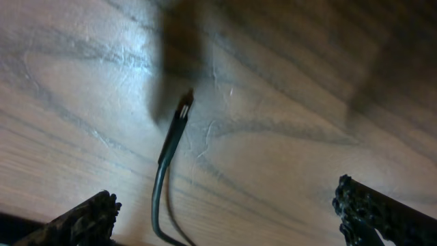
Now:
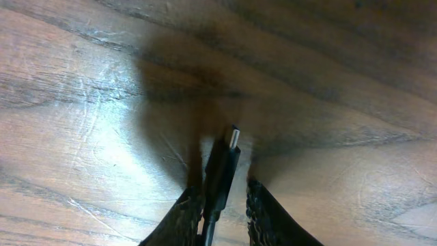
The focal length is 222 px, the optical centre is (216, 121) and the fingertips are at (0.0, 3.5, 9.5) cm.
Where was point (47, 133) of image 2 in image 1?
[89, 79]
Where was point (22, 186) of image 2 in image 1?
[63, 113]
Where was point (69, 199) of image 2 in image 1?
[94, 131]
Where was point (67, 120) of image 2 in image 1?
[106, 73]
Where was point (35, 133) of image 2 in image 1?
[81, 78]
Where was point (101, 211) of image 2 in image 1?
[114, 144]
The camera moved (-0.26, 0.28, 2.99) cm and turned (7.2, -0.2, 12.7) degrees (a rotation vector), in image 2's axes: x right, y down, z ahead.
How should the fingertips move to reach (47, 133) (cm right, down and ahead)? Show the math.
Same point in image 1: (89, 79)
Lens distortion: small
Corrected for the turn = (89, 79) rotated by (-7.2, 0.2, -12.7) degrees = (88, 136)
Shift in x = 88 - 47 = 41 px
Pixels from centre = 88 - 216 = -128 px
Depth = (focal length · move right - pixels from centre · move ahead) / shift = (222 · (-0.26) - (-128) · 2.99) / 41 = (-57.72 - (-382.72)) / 41 = 325 / 41 = 7.9 cm
Right of the camera = (x - centre x) · depth / focal length = (47 - 216) · 7.9 / 222 = -6.0 cm
Down from the camera = (y - centre y) · depth / focal length = (133 - 121) · 7.9 / 222 = 0.4 cm
From the fingertips = (right, down, depth) - fingertips = (-6.0, 0.4, 7.9) - (0.0, 3.5, 9.5) = (-6.0, -3.1, -1.6) cm
Between the fingers? no
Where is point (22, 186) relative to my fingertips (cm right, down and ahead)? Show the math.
Same point in image 1: (63, 113)
Lens distortion: small
Corrected for the turn = (63, 113) rotated by (-7.2, 0.2, -12.7) degrees = (67, 175)
Shift in x = 67 - 22 = 45 px
Pixels from centre = 67 - 216 = -149 px
Depth = (focal length · move right - pixels from centre · move ahead) / shift = (222 · (-0.26) - (-149) · 2.99) / 45 = (-57.72 - (-445.51)) / 45 = 387.79 / 45 = 8.6 cm
Right of the camera = (x - centre x) · depth / focal length = (22 - 216) · 8.6 / 222 = -7.5 cm
Down from the camera = (y - centre y) · depth / focal length = (186 - 121) · 8.6 / 222 = 2.5 cm
From the fingertips = (right, down, depth) - fingertips = (-7.5, 2.5, 8.6) - (0.0, 3.5, 9.5) = (-7.5, -1.0, -0.9) cm
Between the fingers? no
